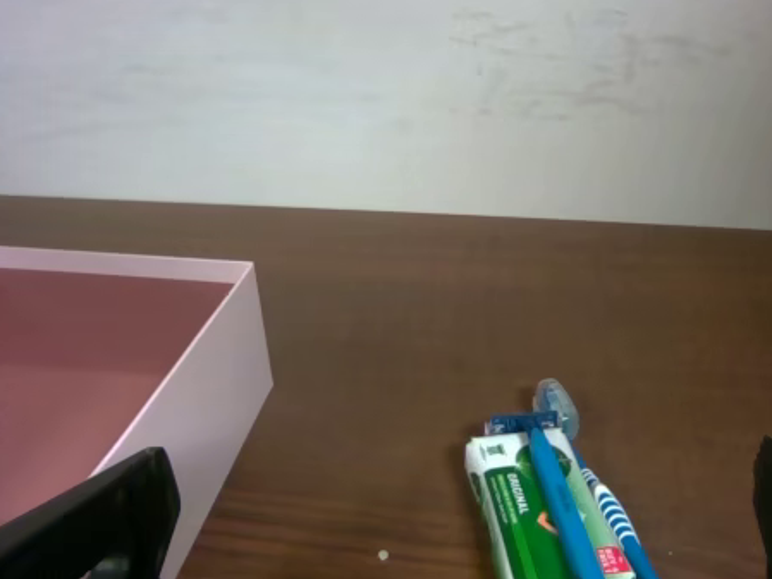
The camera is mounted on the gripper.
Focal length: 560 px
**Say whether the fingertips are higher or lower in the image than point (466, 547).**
In the image, the fingertips appear higher than point (466, 547).

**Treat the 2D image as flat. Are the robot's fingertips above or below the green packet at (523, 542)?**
In the 2D image, the robot's fingertips are above the green packet at (523, 542).

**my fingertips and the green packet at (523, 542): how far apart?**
Distance from the claw tips to the green packet at (523, 542) is estimated at 17.3 centimetres.

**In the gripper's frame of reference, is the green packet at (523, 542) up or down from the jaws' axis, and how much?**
The up/down offset of the green packet at (523, 542) from the tool axis, in the tool frame, is 13.6 centimetres down.

